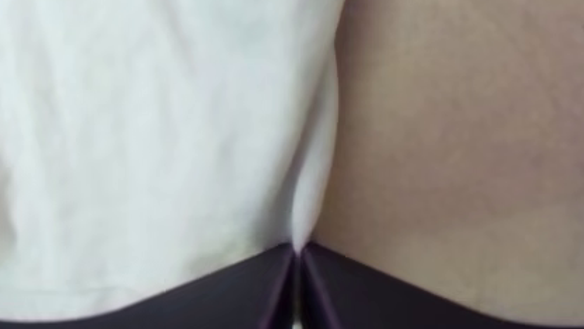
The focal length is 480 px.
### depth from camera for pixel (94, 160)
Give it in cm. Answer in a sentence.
The estimated depth of pixel (94, 160) from the camera is 13.1 cm.

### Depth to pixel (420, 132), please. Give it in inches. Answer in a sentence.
In camera coordinates, pixel (420, 132) has a depth of 4.2 in.

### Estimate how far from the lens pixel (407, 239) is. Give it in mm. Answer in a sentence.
Looking through the camera, pixel (407, 239) is about 116 mm away.

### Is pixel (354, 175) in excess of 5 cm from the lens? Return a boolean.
True

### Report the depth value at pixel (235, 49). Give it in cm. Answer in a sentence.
The distance between the lens and pixel (235, 49) is 10.5 cm.

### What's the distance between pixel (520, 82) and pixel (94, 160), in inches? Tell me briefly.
Straight-line distance, pixel (520, 82) to pixel (94, 160): 4.5 in.

